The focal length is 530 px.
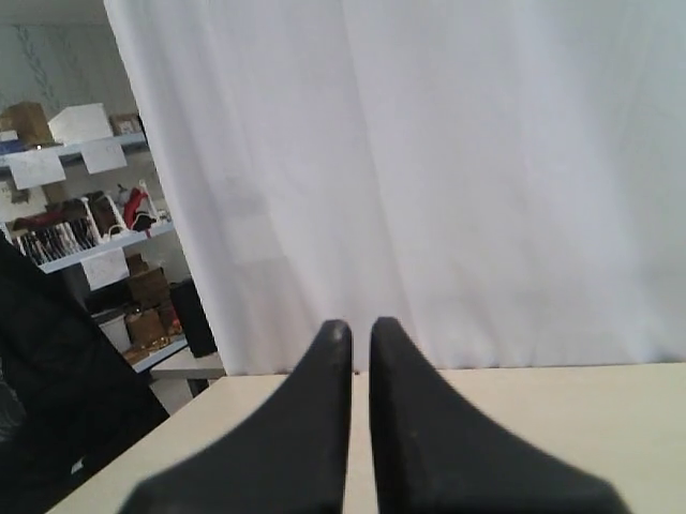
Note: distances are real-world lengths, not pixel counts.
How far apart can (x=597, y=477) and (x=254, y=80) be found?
65.5cm

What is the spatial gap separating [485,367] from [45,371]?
3.080 feet

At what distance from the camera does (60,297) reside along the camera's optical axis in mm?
1225

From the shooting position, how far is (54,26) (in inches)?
137.87

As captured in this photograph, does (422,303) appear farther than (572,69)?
Yes

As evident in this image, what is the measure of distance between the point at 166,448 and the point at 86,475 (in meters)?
0.523

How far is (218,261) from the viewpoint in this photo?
95.4 cm

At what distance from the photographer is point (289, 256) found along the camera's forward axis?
86.9 cm

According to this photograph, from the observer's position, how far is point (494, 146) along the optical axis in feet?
2.133

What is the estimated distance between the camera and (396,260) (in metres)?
0.773

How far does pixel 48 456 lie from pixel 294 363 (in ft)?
2.324

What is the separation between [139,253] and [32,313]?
2.633m

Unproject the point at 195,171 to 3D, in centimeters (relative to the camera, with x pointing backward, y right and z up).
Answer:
(-90.5, -25.0, 11.1)

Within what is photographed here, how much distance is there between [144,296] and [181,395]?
241.1 cm

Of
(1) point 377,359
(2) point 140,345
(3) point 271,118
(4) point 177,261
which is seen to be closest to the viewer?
(1) point 377,359

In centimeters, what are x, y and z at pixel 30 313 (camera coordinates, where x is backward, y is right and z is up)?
(-115.8, -67.6, -16.6)

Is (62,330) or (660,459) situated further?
(62,330)

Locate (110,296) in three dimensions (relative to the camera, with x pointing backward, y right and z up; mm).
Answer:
(-3561, -1547, -397)

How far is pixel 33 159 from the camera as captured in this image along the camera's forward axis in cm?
293.9

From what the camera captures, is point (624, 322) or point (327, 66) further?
point (327, 66)

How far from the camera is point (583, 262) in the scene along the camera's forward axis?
0.644 m

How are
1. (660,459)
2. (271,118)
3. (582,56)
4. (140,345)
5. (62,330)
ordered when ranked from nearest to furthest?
(660,459) < (582,56) < (271,118) < (62,330) < (140,345)

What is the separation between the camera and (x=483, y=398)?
0.686 m
